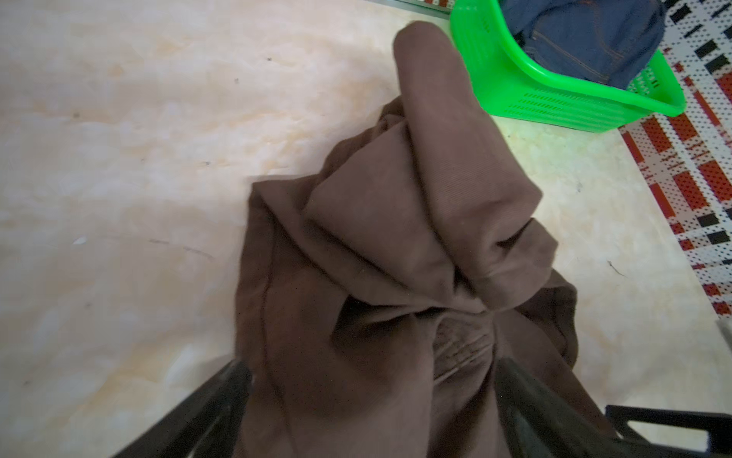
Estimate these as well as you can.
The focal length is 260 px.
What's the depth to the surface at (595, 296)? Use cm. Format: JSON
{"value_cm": 33.6}
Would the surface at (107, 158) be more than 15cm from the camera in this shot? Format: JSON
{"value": true}
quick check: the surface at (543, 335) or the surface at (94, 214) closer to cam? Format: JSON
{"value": "surface at (94, 214)"}
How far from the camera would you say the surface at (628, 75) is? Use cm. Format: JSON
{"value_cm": 43.9}
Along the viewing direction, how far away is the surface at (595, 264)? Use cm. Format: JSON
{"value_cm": 35.6}
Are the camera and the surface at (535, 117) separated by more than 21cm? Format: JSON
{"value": true}
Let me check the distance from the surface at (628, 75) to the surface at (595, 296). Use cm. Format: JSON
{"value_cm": 38.2}
